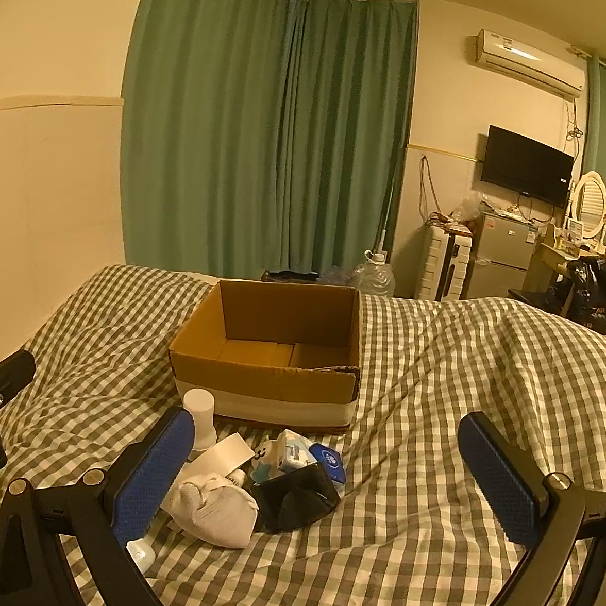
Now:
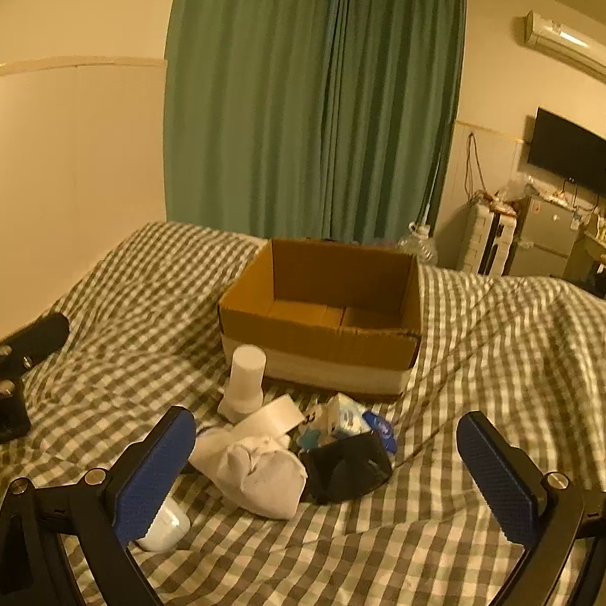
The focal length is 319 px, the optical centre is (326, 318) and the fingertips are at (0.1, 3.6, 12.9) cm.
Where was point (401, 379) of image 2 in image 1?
[345, 412]
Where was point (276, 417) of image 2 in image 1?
[226, 454]
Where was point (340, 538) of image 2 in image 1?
[288, 563]
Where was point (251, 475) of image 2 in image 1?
[201, 509]
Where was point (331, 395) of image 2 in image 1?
[280, 431]
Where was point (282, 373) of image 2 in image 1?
[233, 412]
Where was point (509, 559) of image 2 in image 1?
[453, 577]
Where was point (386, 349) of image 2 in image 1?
[328, 385]
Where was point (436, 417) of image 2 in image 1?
[384, 445]
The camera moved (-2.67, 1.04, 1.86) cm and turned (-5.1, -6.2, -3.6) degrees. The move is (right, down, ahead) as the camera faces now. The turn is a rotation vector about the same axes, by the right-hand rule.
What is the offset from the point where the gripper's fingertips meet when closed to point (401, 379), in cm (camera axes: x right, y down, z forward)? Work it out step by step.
Match in image 1: (345, 412)
Lens distortion: small
Corrected for the turn = (345, 412) rotated by (5.1, 6.2, 3.6) degrees = (374, 385)
Parallax in x = 374 - 401 = -27 px
Pixels from centre = 374 - 326 = 48 px
Depth = (focal length · move right - pixels from centre · move ahead) / parallax = (319 · (-2.67) - 48 · 1.86) / (-27) = (-851.73 - 89.28) / (-27) = -941.01 / (-27) = 34.9 cm
Right of the camera ≈ 8.4 cm
Down from the camera ≈ 6.9 cm
Offset = (right, down, depth) - fingertips = (8.4, 6.9, 34.9) - (0.1, 3.6, 12.9) = (8.3, 3.3, 22.0) cm
Between the fingers? no
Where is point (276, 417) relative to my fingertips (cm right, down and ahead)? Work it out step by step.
Match in image 1: (226, 454)
Lens distortion: too large to triangulate
Depth by eye ≈ 26.8 cm
Right of the camera ≈ -4.4 cm
Down from the camera ≈ 8.6 cm
Offset = (right, down, depth) - fingertips = (-4.4, 8.6, 26.8) - (0.1, 3.6, 12.9) = (-4.5, 5.0, 13.9) cm
Between the fingers? no
